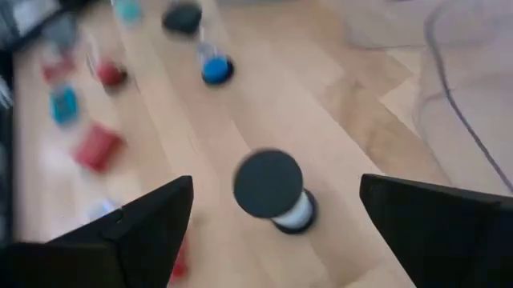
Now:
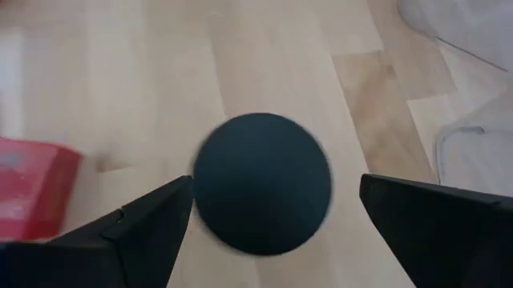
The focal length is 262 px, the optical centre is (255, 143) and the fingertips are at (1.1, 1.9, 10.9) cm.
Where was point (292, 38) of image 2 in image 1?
[280, 94]
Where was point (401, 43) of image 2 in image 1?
[358, 63]
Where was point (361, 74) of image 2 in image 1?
[337, 96]
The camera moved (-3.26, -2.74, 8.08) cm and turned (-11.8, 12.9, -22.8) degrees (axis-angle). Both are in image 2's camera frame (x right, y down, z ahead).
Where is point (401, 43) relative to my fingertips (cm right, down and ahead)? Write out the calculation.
In image 1: (358, 63)
Lens distortion: small
With the camera's turn undone = (358, 63) rotated by (11.8, -12.9, 22.8) degrees = (333, 45)
Disparity in x = 333 − 401 = -68 px
Pixels from centre = 333 − 255 = 78 px
Depth = (focal length × move right − pixels from centre × move ahead) ÷ disparity = (262 × (-3.26) − 78 × 8.08) ÷ (-68) = (-854.12 − 630.24) ÷ (-68) = -1484.36 ÷ (-68) = 21.8 cm
Right of the camera ≈ 12.3 cm
Down from the camera ≈ -8.4 cm
Offset = (right, down, depth) − fingertips = (12.3, -8.4, 21.8) − (1.1, 1.9, 10.9) = (11.2, -10.3, 10.9) cm
Would the fingertips close on that exact spot? no
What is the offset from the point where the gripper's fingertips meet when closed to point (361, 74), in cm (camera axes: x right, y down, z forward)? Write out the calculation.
In image 1: (337, 96)
Lens distortion: small
With the camera's turn undone = (337, 96) rotated by (11.8, -12.9, 22.8) degrees = (301, 67)
Disparity in x = 301 − 361 = -60 px
Pixels from centre = 301 − 255 = 46 px
Depth = (focal length × move right − pixels from centre × move ahead) ÷ disparity = (262 × (-3.26) − 46 × 8.08) ÷ (-60) = (-854.12 − 371.68) ÷ (-60) = -1225.8 ÷ (-60) = 20.4 cm
Right of the camera = (x − centre x) × depth ÷ focal length = (361 − 255) × 20.4 ÷ 262 = 8.3 cm
Down from the camera = (y − centre y) × depth ÷ focal length = (74 − 143) × 20.4 ÷ 262 = -5.4 cm
Offset = (right, down, depth) − fingertips = (8.3, -5.4, 20.4) − (1.1, 1.9, 10.9) = (7.2, -7.3, 9.5) cm
Would the fingertips close on that exact spot? no
